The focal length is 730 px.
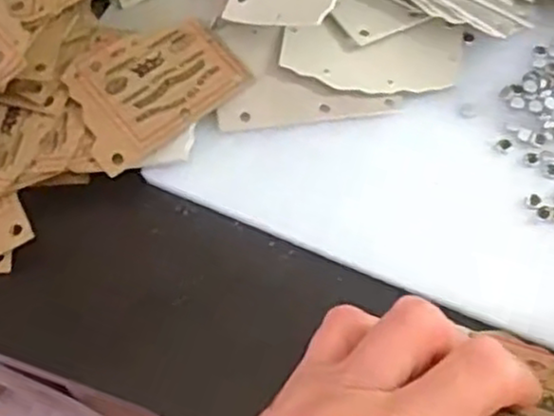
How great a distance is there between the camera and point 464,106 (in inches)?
13.16

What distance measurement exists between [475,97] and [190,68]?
132 mm

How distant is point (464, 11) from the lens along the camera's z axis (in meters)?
0.34

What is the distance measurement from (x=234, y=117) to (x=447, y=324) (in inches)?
5.46

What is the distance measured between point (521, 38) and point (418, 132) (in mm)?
75

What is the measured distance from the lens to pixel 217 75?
1.089ft

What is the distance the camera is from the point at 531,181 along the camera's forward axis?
0.32m

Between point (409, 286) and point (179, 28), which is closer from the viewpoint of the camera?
point (409, 286)

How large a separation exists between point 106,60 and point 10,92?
0.141 feet

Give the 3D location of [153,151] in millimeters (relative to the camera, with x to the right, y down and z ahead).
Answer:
(-53, -24, 317)

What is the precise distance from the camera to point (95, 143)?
1.033ft

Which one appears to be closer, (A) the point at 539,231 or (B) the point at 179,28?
(A) the point at 539,231

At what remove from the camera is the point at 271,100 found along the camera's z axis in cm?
33.2

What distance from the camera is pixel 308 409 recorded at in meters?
0.24

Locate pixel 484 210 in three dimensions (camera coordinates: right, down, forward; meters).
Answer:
(0.089, 0.001, 0.310)

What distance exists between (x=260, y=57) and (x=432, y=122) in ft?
0.28

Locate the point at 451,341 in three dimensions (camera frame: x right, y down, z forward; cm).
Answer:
(5.9, 4.5, 24.5)

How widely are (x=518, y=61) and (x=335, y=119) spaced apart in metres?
0.09

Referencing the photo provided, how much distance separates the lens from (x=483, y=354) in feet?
0.76

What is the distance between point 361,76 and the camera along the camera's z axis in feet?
1.10
